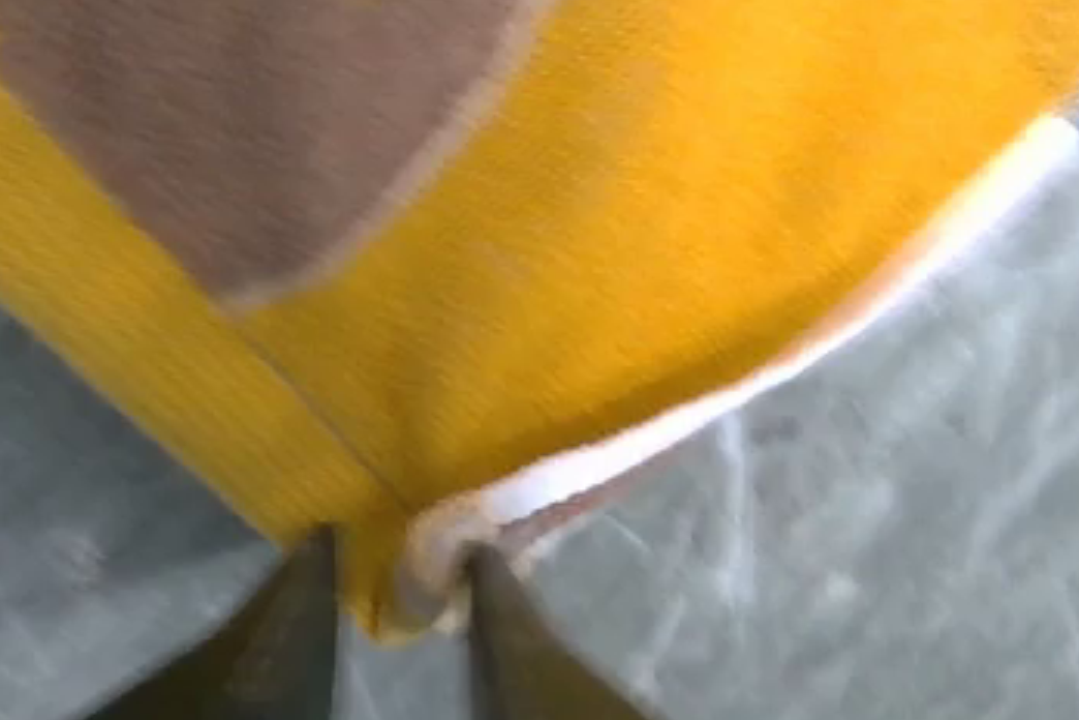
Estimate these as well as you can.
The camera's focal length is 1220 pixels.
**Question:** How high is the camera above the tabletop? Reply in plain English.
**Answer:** The camera is 131 millimeters above the tabletop.

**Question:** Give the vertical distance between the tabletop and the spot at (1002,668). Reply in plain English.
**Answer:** The spot at (1002,668) is 0 millimeters above the tabletop.

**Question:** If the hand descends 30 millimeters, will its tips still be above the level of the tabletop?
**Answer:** Nope.

